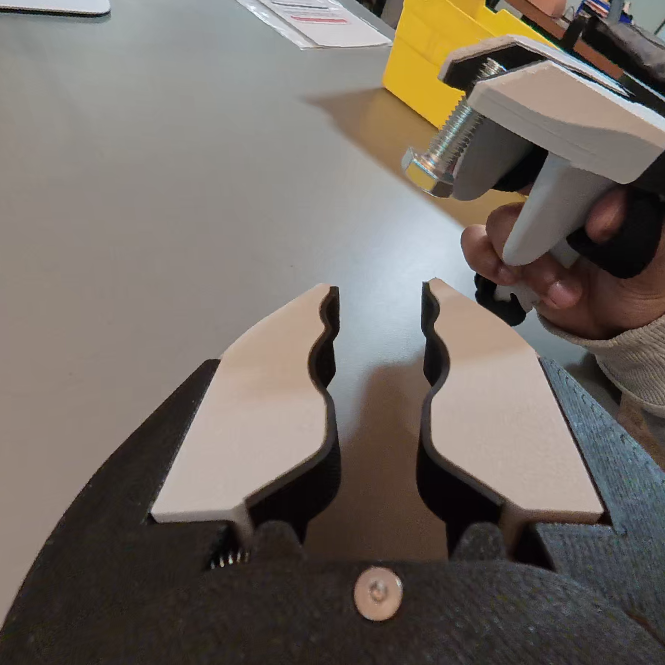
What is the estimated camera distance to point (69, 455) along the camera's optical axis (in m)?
0.152

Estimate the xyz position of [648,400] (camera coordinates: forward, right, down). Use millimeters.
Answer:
(227, 198, 42)

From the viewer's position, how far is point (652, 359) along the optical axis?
20.7 centimetres

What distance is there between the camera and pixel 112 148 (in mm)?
248

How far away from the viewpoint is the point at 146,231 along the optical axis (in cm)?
22.0

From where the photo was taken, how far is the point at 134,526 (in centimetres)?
6.7

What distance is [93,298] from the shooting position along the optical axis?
18.9 centimetres

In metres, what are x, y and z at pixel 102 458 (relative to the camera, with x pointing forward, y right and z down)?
(0.154, -0.077, 0.043)

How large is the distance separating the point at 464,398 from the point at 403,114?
433 millimetres

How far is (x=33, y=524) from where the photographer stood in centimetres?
13.9

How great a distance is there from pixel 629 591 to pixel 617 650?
1.1 cm

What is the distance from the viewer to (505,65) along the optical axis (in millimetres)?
109

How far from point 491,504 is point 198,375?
66 mm

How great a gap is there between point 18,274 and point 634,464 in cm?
22.2

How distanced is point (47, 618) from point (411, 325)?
0.677 feet

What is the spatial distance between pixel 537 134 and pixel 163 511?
4.65 inches

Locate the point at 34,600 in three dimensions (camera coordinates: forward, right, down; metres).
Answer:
(0.060, -0.038, 0.035)

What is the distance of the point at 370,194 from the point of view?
0.311 metres
